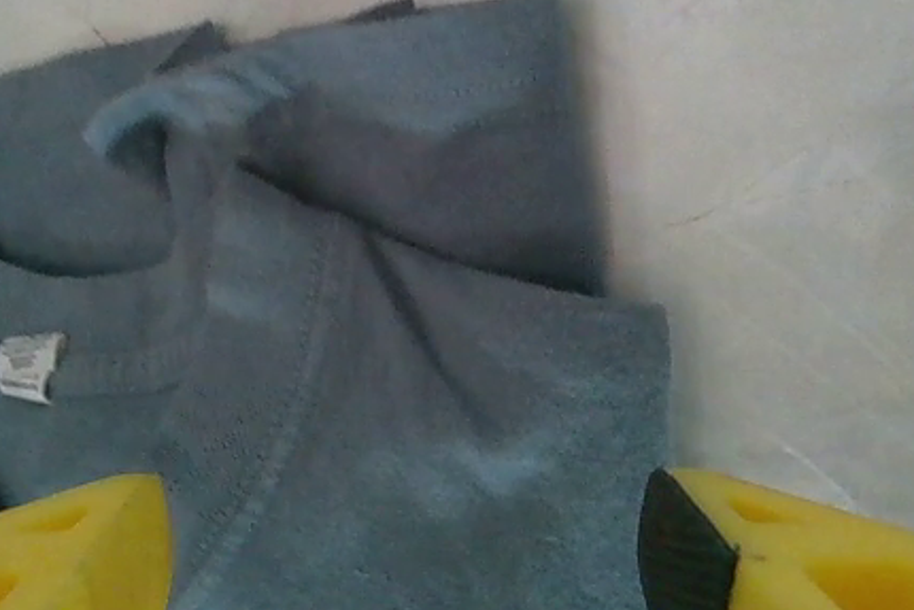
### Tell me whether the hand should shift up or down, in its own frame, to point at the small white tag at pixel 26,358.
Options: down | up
down

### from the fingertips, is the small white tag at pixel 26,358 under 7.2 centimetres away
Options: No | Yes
No

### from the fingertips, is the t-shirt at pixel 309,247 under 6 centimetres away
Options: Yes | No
No

